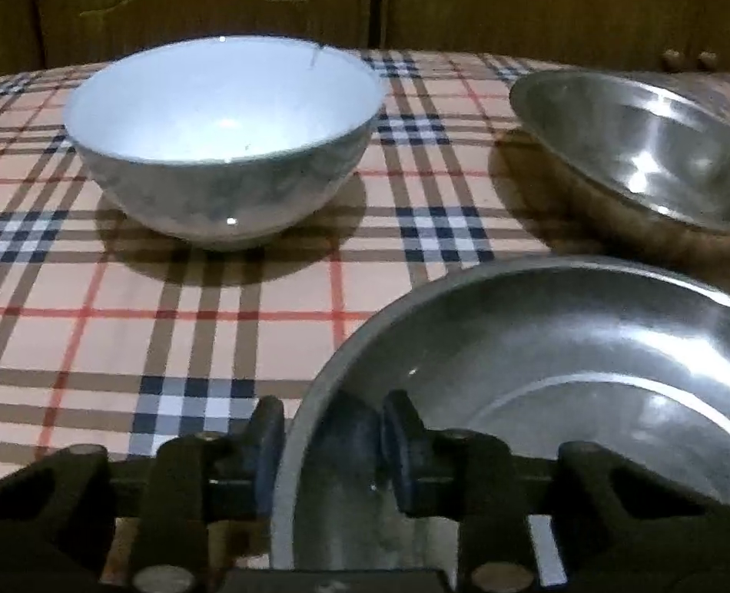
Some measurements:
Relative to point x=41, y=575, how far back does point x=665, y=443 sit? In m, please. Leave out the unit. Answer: 0.129
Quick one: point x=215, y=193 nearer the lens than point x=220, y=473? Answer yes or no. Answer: No
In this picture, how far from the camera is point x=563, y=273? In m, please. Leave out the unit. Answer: 0.205
